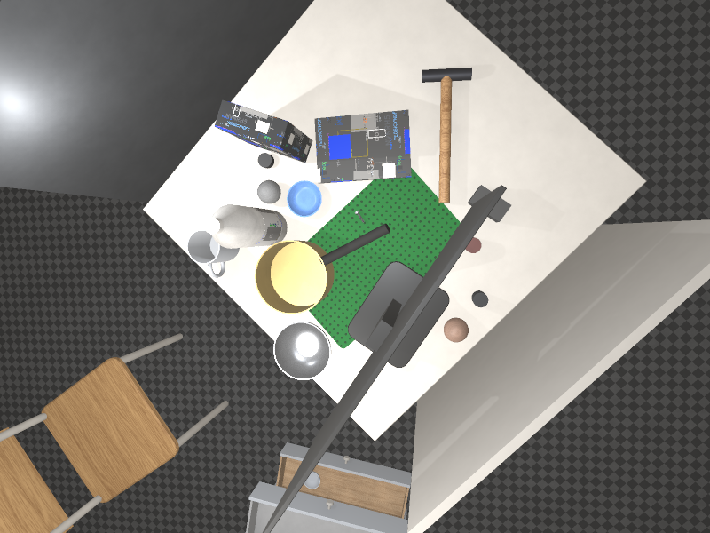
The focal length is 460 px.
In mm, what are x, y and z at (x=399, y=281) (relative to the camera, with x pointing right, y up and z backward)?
(106, -35, -1094)

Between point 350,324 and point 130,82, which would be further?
point 350,324

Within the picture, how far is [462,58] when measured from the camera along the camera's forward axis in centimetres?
104.7

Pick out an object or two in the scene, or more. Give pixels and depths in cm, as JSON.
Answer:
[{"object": "bottle", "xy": [246, 226], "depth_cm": 90.2}, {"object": "box", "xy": [264, 131], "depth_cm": 93.0}, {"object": "ball", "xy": [269, 192], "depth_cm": 108.6}, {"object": "bowl", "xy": [302, 350], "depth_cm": 115.4}]

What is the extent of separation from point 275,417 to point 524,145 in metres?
1.628

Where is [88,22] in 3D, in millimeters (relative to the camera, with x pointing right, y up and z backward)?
(-426, 389, -736)

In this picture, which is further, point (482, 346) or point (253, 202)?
point (482, 346)

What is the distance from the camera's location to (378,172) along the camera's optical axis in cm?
108.4

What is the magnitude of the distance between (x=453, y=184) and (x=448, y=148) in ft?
0.269

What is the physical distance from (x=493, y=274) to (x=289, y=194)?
518 mm

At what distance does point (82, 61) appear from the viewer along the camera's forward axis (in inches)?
30.83

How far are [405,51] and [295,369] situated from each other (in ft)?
2.617

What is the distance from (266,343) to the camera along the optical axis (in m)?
2.099

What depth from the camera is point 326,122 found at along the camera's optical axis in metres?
1.095

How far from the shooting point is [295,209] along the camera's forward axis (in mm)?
1123

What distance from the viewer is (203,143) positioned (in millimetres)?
1160

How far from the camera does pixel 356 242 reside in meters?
1.002

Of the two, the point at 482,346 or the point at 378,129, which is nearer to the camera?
the point at 378,129
